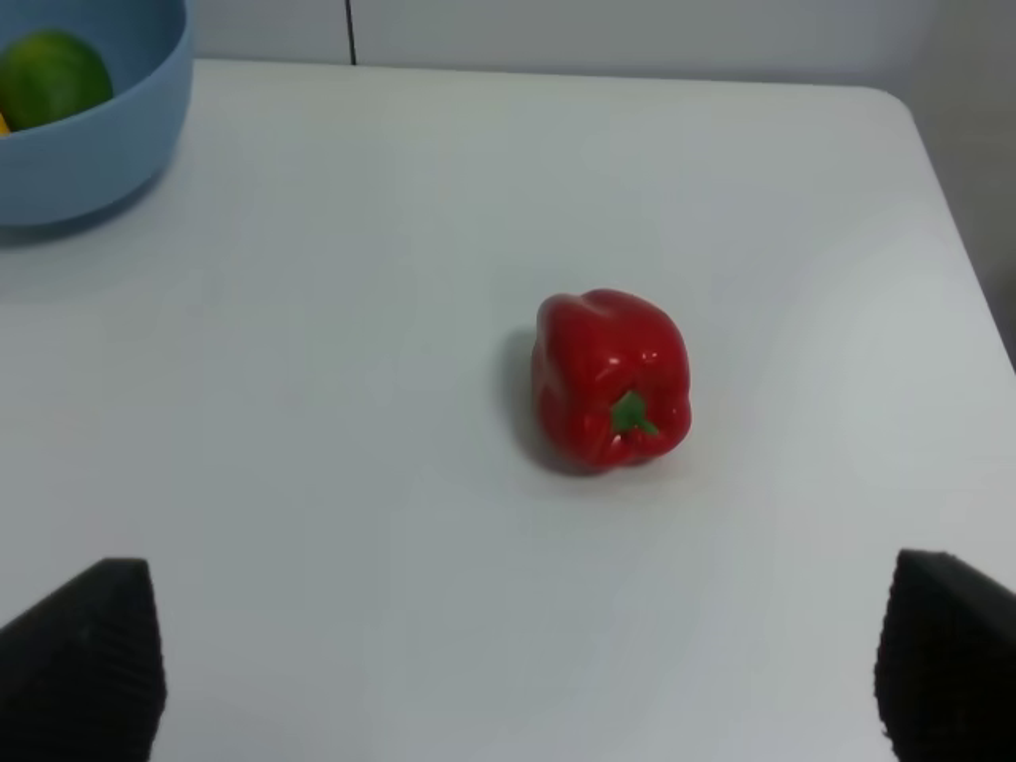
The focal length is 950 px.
**Any idea how wide the lumpy glossy pepper seen at (615, 383) is?
[a] 135 mm
[b] 72 mm**
b

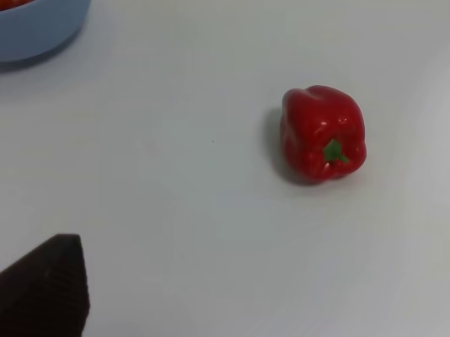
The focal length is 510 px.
**Any idea how wide the bell pepper seen at (324, 145) is?
[a] 147 mm
[b] 74 mm**
b

